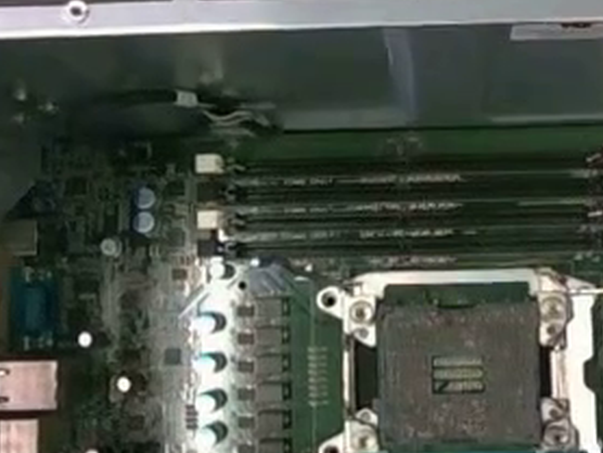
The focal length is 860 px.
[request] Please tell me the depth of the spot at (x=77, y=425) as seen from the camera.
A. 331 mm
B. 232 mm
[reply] A.
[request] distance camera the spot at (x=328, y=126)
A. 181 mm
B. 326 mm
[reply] B.
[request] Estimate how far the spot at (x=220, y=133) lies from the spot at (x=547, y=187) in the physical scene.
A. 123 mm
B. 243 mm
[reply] A.
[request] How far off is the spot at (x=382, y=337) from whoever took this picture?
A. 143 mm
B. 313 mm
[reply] B.
